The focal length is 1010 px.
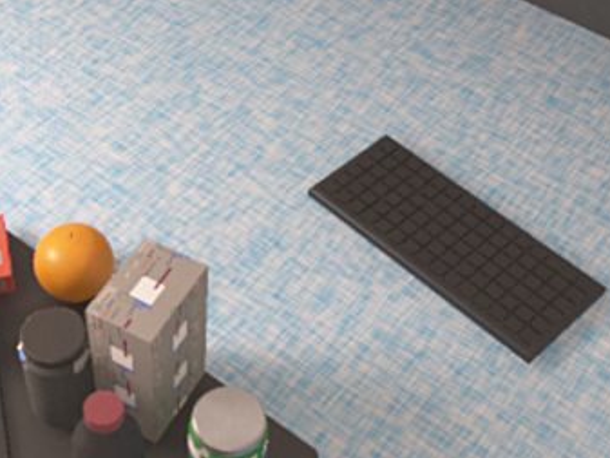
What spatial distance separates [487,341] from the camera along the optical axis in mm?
1032

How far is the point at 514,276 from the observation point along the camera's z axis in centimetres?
106.8

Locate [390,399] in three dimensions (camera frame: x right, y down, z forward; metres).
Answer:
(0.081, 0.163, 0.976)

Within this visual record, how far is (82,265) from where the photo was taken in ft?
3.160

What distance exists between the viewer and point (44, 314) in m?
0.860

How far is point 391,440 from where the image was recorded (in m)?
0.947

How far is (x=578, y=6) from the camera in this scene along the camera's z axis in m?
1.358

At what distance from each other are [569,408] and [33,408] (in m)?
0.508

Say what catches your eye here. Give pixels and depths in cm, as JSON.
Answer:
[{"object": "keyboard", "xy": [458, 247], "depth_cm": 108.7}]

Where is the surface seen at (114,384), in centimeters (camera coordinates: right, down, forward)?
(-16.7, 13.7, 87.4)

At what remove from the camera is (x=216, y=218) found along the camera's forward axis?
1105 millimetres

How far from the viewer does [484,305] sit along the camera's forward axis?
3.412ft
